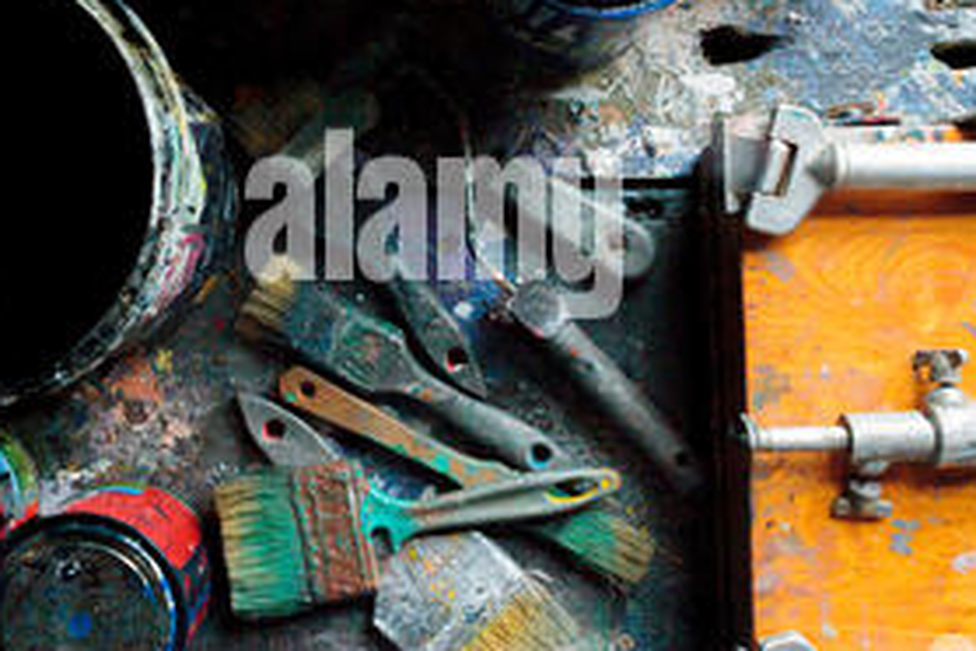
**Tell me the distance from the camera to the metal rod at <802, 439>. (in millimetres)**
552 millimetres

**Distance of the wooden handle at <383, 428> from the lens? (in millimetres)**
623 millimetres

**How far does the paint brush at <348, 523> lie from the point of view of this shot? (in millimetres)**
608 millimetres

